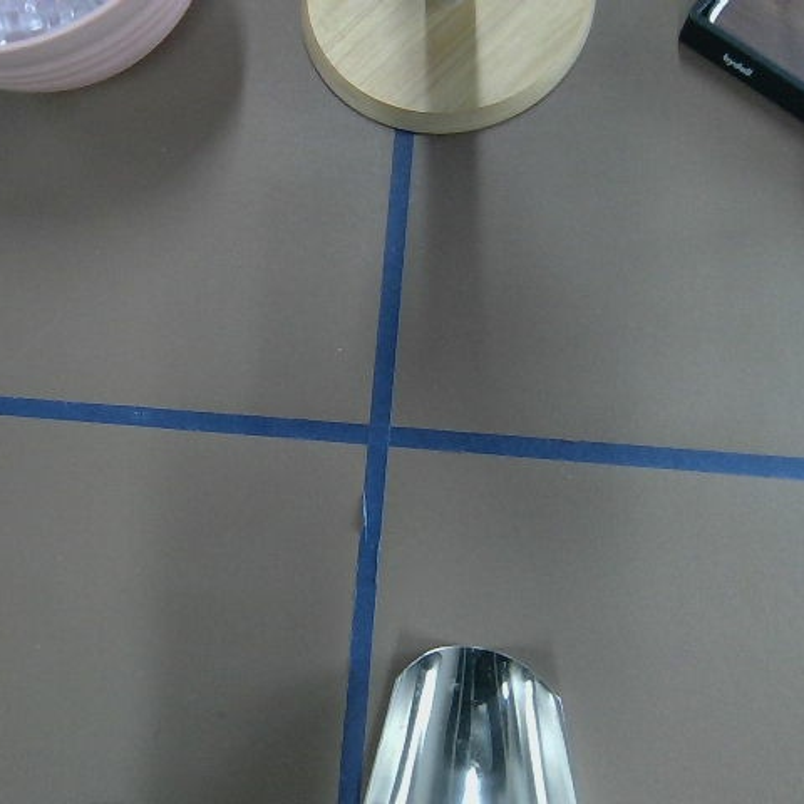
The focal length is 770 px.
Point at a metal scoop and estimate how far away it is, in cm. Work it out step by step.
Location: (471, 736)
Opposite edges: (384, 725), (563, 725)
Span in the image = 563 - 384 = 179 px
True span ~ 7.7 cm
Distance from the camera = focal length * true span / span in the image = 770 * 7.7 / 179 = 33.1 cm
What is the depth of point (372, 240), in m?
0.394
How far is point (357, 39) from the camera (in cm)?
39.8
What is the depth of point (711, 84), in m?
0.384
